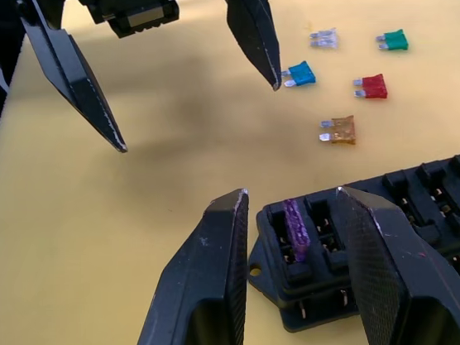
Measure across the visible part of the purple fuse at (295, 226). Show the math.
Actual span ≈ 2.2 cm
Edge pixels: (287, 200), (305, 256)
Span in pixels = √((305 − 287)² + (256 − 200)²) = 59 px
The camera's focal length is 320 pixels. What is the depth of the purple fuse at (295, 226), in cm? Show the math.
Distance from the camera = focal length × actual span / span in pixels = 320 × 2.2 / 59 = 11.9 cm
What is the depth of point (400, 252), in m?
0.07
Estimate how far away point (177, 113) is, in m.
0.18
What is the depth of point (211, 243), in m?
0.07
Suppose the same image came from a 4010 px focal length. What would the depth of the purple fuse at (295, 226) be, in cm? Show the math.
Distance from the camera = focal length × actual span / span in pixels = 4010 × 2.2 / 59 = 149.5 cm
